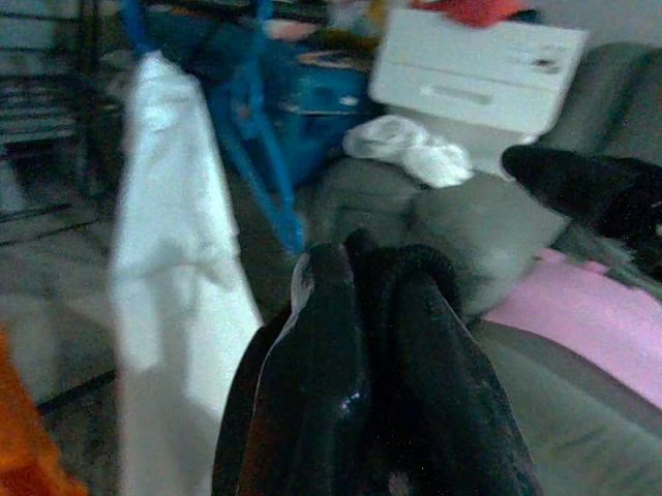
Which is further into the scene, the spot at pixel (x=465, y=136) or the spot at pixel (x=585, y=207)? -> The spot at pixel (x=465, y=136).
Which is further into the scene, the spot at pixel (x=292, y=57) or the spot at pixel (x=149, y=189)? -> The spot at pixel (x=292, y=57).
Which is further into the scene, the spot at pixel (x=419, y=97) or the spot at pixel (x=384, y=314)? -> The spot at pixel (x=419, y=97).
